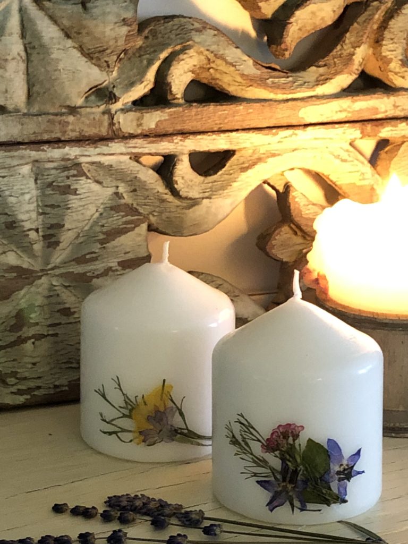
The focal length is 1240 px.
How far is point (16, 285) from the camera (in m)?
0.528
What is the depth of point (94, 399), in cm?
49.4
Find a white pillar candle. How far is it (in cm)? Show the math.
Pixel: (297, 417)
Endpoints: (297, 276), (297, 522)
Apparent size = 522 - 276 = 246 px
Physical size ≈ 8.7 cm
Distance = focal length × physical size / apparent size = 1240 × 8.7 / 246 = 43.9 cm
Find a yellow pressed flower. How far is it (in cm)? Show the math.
Pixel: (150, 408)
Endpoints: (133, 439), (166, 383)
Apparent size = √((166 - 133)² + (439 - 383)²) = 65 px
Physical size ≈ 2.5 cm
Distance = focal length × physical size / apparent size = 1240 × 2.5 / 65 = 47.7 cm
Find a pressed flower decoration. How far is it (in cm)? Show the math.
Pixel: (293, 466)
Endpoints: (226, 435), (346, 489)
Apparent size = √((346 - 226)² + (489 - 435)²) = 132 px
Physical size ≈ 4.6 cm
Distance = focal length × physical size / apparent size = 1240 × 4.6 / 132 = 43.2 cm
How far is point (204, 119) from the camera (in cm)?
54.7
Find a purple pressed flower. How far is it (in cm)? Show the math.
Pixel: (341, 467)
Endpoints: (334, 440), (344, 500)
Apparent size = √((344 - 334)² + (500 - 440)²) = 61 px
Physical size ≈ 2.2 cm
Distance = focal length × physical size / apparent size = 1240 × 2.2 / 61 = 44.7 cm
